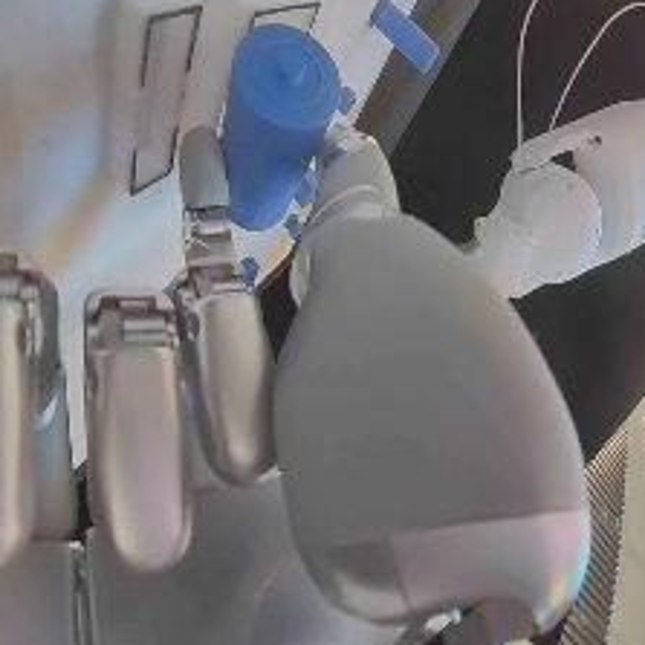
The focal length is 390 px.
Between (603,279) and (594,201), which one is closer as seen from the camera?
(594,201)

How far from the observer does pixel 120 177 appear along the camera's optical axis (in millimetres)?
116

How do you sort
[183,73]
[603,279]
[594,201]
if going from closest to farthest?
[183,73] → [594,201] → [603,279]

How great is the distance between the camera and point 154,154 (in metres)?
0.116

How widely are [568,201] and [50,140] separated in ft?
1.131

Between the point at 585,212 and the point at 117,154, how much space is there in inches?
13.39

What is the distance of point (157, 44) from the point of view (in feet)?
0.277

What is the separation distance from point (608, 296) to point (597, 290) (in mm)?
37

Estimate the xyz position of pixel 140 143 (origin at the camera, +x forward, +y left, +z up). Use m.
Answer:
(0.107, 0.056, 0.043)

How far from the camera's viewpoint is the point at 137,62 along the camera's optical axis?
8.4 centimetres

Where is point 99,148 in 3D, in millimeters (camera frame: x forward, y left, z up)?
(107, 72, 43)

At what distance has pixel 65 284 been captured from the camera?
0.445 feet

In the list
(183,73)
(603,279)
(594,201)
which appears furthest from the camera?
(603,279)

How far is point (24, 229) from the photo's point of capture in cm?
9.8

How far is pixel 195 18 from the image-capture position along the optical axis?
8.8 centimetres

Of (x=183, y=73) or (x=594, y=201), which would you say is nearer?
(x=183, y=73)

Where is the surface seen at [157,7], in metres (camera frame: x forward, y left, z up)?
(0.078, 0.041, 0.062)

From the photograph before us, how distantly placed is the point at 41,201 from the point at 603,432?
1339 mm

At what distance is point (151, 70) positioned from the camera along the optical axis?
0.090m

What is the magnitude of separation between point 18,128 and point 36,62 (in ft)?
0.052

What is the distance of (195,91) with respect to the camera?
0.110 m
